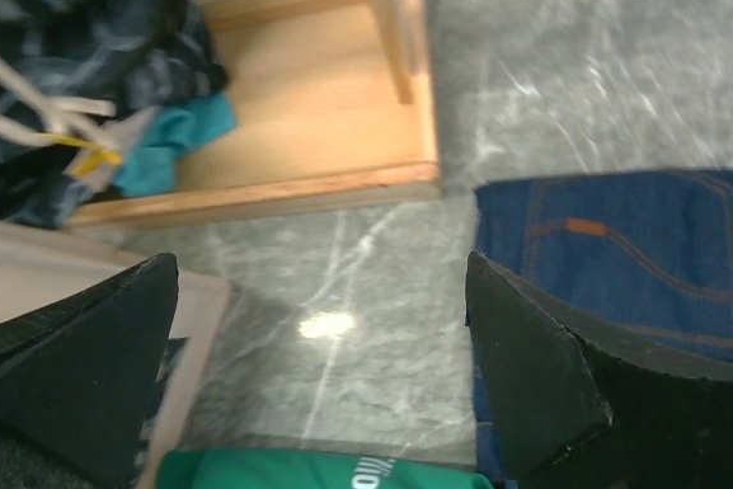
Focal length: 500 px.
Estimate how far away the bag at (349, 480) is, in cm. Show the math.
Physical span: about 26.0 cm
Edges: (158, 480), (487, 480)
Apparent span = 487 - 158 = 329 px
Distance from the camera = focal length * physical span / apparent span = 500 * 26.0 / 329 = 39.5 cm
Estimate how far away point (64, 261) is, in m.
0.290
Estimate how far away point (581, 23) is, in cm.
46.4
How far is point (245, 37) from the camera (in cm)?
55.0
